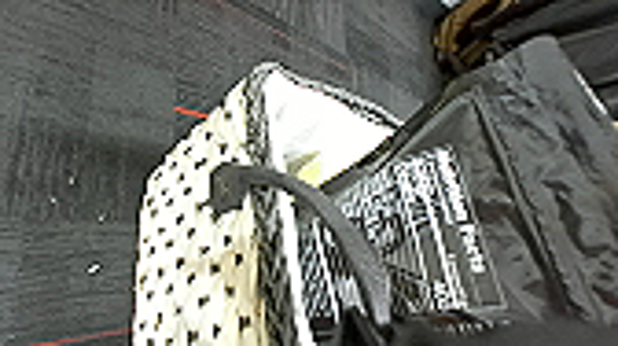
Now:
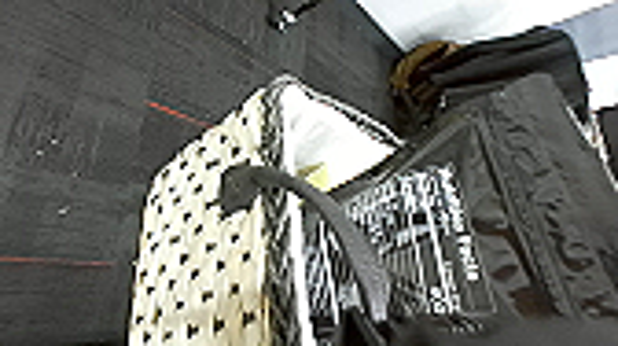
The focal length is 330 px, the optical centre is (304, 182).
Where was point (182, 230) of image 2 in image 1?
[176, 233]
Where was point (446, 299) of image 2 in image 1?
[451, 295]
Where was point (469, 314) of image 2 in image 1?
[476, 311]
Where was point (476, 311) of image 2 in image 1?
[483, 306]
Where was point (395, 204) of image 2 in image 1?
[391, 193]
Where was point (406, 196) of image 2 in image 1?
[402, 185]
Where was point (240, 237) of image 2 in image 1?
[233, 239]
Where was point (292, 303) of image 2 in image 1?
[286, 307]
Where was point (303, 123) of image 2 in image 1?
[290, 112]
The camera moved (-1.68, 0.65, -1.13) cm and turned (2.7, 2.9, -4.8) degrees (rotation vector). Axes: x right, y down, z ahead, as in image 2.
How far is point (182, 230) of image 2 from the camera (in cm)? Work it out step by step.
Match in image 1: (176, 233)
Lens distortion: small
With the camera's turn undone = (176, 233) rotated by (-2.7, -2.9, 4.8) degrees = (151, 238)
Disparity in x = 151 - 182 = -31 px
Pixels from centre = 151 - 304 = -153 px
Depth = (focal length * move right - pixels from centre * move ahead) / disparity = (330 * (-1.68) - (-153) * (-1.13)) / (-31) = (-554.4 - 172.89) / (-31) = -727.29 / (-31) = 23.5 cm
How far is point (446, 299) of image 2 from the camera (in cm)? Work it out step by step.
Match in image 1: (451, 295)
Lens distortion: small
With the camera's turn undone = (451, 295) rotated by (-2.7, -2.9, 4.8) degrees = (423, 321)
Disparity in x = 423 - 446 = -23 px
Pixels from centre = 423 - 304 = 119 px
Depth = (focal length * move right - pixels from centre * move ahead) / disparity = (330 * (-1.68) - 119 * (-1.13)) / (-23) = (-554.4 - (-134.47)) / (-23) = -419.93 / (-23) = 18.3 cm
